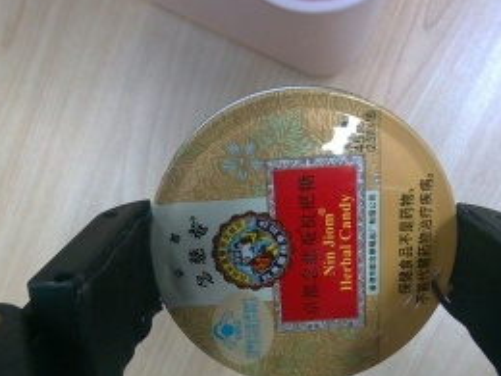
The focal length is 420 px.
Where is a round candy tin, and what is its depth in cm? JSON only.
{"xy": [303, 226], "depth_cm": 8.9}
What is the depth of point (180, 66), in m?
0.241
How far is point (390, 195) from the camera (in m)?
0.088
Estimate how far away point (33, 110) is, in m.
0.258
